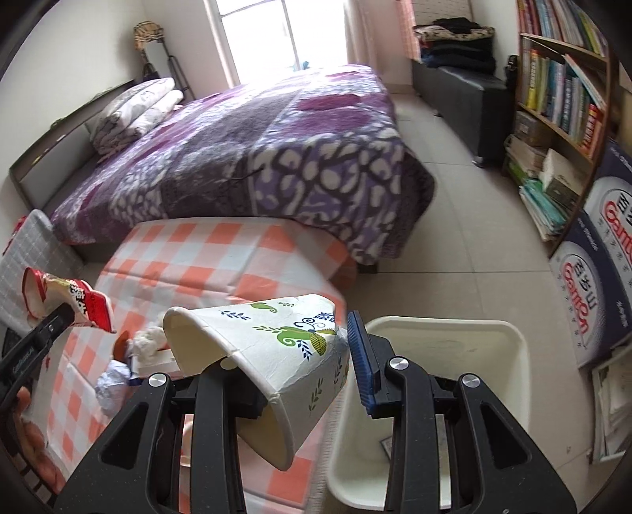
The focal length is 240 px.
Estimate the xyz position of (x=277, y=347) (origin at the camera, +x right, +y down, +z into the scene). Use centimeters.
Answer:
(-1.4, 3.3, 8.6)

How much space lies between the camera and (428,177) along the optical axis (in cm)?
40.8

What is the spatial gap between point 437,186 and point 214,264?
0.815 m

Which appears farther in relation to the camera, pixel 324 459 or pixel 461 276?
pixel 461 276

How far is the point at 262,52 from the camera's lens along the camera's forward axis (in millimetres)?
1718

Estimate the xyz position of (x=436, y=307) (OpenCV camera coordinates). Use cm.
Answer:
(28.8, 11.9, 52.6)

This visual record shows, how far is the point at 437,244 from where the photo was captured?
64.6 centimetres

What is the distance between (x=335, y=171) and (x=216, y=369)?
37.1 centimetres

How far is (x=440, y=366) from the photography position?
33.9 centimetres

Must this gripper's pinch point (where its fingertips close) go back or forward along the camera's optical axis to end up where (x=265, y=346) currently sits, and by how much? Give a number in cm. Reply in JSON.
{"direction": "back", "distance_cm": 4.6}

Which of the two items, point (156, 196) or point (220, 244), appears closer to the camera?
point (220, 244)

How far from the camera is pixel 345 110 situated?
48.9 centimetres

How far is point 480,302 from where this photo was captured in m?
0.505

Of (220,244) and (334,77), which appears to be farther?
(334,77)

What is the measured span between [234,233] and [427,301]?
0.459 metres

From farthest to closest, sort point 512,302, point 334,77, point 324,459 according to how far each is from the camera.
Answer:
1. point 334,77
2. point 512,302
3. point 324,459

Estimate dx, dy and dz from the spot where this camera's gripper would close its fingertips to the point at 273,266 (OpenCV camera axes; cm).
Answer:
(-6.3, -2.4, 22.8)

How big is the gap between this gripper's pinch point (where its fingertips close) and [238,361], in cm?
6.4

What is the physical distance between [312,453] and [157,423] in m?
0.208

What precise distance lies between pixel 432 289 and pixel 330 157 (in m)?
0.403

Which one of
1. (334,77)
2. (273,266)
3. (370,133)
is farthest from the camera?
(334,77)

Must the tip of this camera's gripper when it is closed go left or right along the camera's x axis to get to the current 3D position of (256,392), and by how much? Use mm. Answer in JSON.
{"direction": "left", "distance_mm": 21}

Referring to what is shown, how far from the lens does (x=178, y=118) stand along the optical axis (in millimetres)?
1171

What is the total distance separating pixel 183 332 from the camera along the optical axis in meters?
0.103

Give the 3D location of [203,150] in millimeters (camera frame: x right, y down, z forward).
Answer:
(-271, -258, 499)

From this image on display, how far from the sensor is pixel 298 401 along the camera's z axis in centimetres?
7.5

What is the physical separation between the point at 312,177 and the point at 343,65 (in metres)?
1.393
